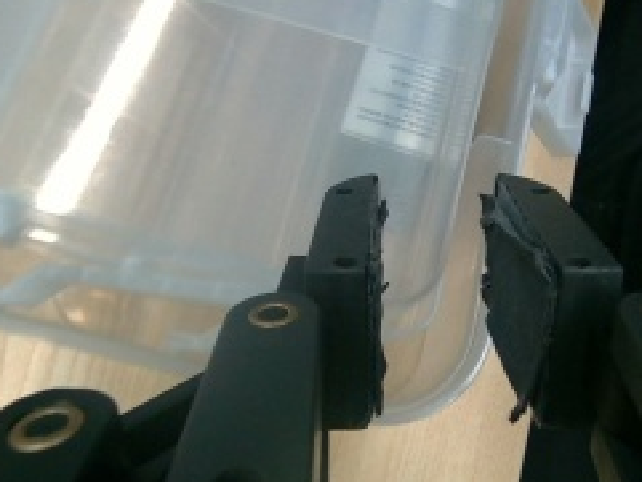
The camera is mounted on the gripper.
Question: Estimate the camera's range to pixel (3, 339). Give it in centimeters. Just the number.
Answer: 27.6

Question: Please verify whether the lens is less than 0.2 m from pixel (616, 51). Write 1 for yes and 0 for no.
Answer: 0

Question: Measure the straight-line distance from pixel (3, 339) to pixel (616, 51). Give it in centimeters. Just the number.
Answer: 40.7

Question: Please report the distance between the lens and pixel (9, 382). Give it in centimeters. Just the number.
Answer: 27.1

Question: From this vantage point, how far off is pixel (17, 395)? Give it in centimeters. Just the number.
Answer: 26.9

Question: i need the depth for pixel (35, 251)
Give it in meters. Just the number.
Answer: 0.278

